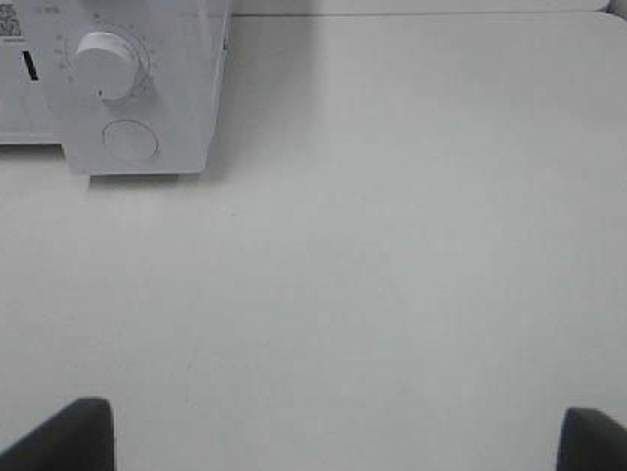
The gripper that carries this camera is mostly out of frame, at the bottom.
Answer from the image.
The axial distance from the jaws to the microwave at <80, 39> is 0.358 m.
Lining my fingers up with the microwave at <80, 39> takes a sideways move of 0.145 m left.
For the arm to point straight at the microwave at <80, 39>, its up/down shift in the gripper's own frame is 0.036 m up.
